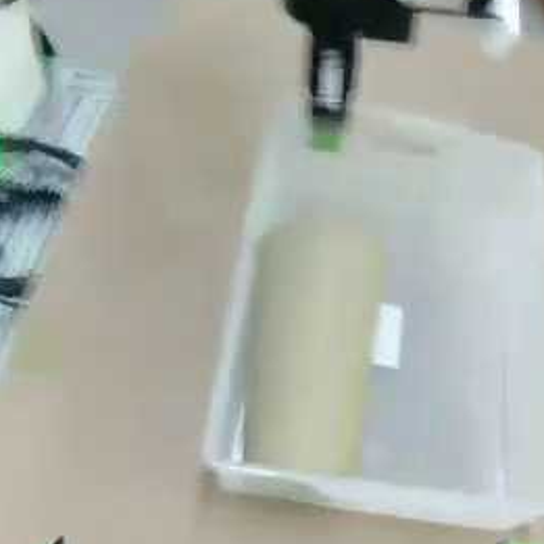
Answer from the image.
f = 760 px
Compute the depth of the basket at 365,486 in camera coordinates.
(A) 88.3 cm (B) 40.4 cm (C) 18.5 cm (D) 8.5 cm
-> B
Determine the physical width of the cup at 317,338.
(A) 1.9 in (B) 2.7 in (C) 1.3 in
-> B
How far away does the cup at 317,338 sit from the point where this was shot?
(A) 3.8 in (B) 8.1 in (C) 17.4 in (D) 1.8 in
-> C
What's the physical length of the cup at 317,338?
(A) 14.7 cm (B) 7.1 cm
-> A
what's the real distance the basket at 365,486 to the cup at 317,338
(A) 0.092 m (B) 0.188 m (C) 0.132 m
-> A
